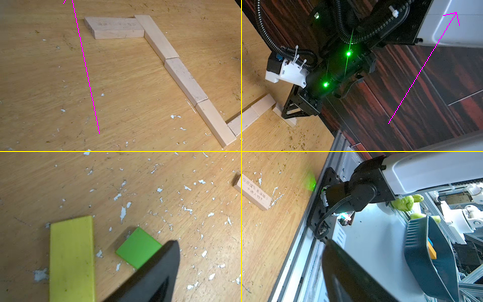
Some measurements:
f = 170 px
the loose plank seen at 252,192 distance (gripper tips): 21 centimeters
